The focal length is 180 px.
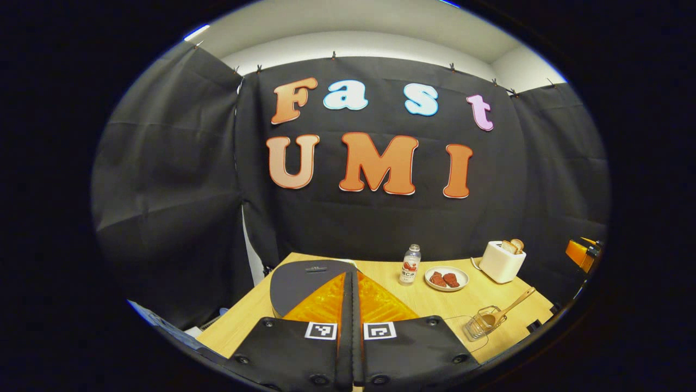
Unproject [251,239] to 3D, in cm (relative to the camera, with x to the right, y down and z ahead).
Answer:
(-64.2, 31.3, 100.7)

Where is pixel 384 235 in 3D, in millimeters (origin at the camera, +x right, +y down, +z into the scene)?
(189, 216, 850)

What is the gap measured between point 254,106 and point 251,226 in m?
0.906

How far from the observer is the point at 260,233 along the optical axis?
1.039 metres

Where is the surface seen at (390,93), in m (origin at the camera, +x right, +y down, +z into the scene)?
(0.224, -0.620, 0.740)

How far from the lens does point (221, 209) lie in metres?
0.781

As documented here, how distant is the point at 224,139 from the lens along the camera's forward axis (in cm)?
79.8

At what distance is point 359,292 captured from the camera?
0.112 m

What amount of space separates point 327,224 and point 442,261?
67.0 centimetres

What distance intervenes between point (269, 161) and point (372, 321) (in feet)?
3.269

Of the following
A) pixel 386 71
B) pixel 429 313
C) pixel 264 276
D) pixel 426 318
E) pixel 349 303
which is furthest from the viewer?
pixel 264 276

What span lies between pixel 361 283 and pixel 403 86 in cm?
100.9

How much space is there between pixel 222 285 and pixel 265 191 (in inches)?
29.07

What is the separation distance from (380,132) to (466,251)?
2.902 ft

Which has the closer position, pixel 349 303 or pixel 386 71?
pixel 349 303

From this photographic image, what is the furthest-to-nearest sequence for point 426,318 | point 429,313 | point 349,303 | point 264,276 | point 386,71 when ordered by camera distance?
point 264,276 > point 386,71 > point 429,313 > point 349,303 > point 426,318

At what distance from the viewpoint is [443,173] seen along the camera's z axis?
75.8cm

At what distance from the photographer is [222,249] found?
77.1 cm

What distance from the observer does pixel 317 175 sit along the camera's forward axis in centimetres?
85.6

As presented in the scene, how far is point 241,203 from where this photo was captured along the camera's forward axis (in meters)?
0.957

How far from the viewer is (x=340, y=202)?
0.861 metres

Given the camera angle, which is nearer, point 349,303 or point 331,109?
point 349,303

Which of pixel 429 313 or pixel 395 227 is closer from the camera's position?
pixel 429 313
